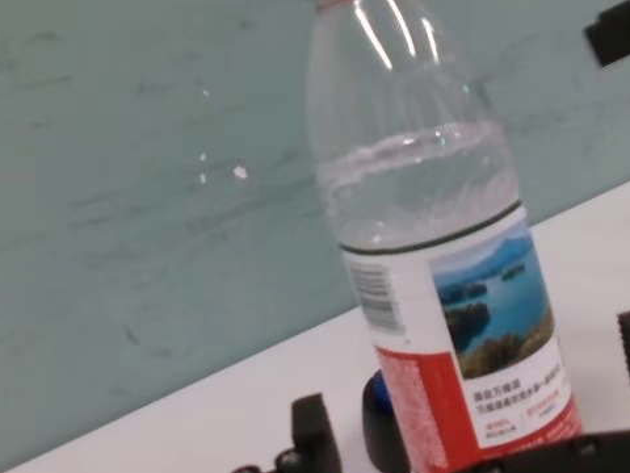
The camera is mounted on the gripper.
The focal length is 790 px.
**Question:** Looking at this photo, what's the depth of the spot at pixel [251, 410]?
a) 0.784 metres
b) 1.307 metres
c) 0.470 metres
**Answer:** c

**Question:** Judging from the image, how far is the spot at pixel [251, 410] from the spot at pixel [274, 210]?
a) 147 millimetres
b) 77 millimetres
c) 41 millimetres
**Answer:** a

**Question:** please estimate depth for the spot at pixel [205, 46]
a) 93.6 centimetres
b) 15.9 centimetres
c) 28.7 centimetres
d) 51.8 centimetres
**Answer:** d

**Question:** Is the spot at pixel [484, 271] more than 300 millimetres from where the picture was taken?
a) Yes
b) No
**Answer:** b

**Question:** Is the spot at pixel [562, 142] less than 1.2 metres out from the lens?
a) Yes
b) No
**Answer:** a

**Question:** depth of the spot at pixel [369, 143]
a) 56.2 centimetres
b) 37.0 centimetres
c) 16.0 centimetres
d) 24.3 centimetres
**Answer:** d

